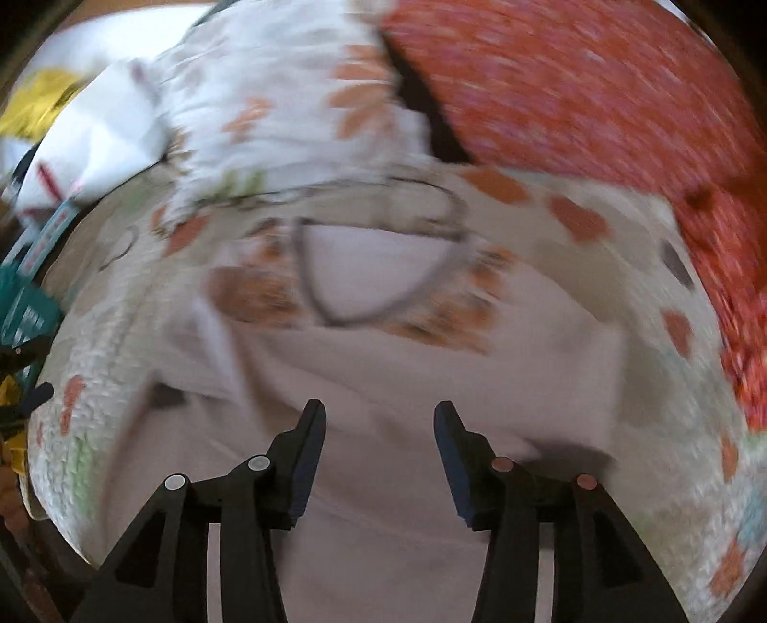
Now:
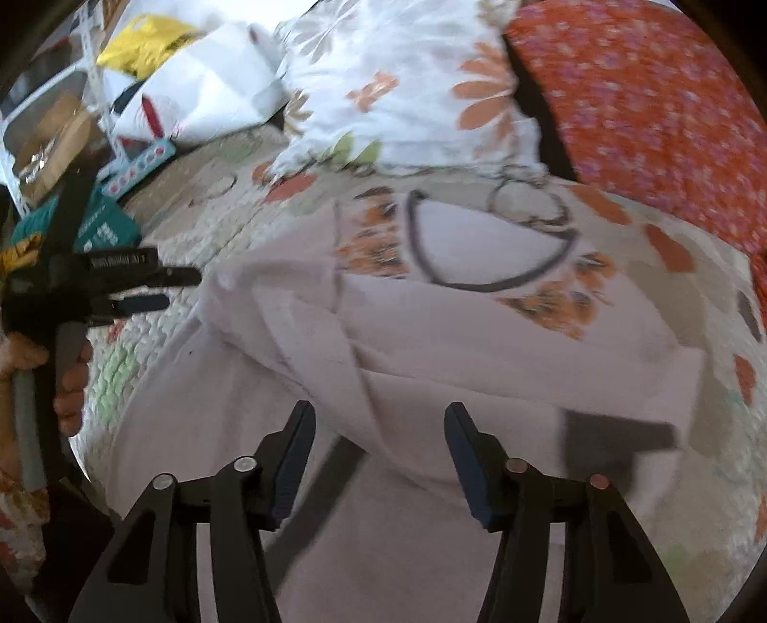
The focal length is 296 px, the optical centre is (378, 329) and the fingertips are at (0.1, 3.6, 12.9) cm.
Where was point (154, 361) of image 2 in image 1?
[108, 446]
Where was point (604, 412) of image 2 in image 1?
[520, 421]
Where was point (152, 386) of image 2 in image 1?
[116, 469]
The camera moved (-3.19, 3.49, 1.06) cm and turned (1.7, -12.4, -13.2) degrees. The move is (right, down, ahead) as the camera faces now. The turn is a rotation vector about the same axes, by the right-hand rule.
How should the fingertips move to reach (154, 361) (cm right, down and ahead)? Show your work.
Same point in image 1: (108, 446)
Lens distortion: too large to triangulate
Depth ≈ 24.2 cm
Right of the camera ≈ -23.5 cm
Down from the camera ≈ 3.3 cm
Offset = (right, down, depth) − fingertips = (-23.5, 3.3, 24.2) − (0.1, 3.6, 12.9) = (-23.6, -0.3, 11.3) cm
If I closed now, would that point be between the fingertips? no
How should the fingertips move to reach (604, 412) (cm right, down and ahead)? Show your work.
Same point in image 1: (520, 421)
Lens distortion: too large to triangulate
Depth ≈ 14.1 cm
Right of the camera ≈ 14.2 cm
Down from the camera ≈ 5.2 cm
Offset = (right, down, depth) − fingertips = (14.2, 5.2, 14.1) − (0.1, 3.6, 12.9) = (14.1, 1.6, 1.2) cm
If I closed now, would that point be between the fingertips? no
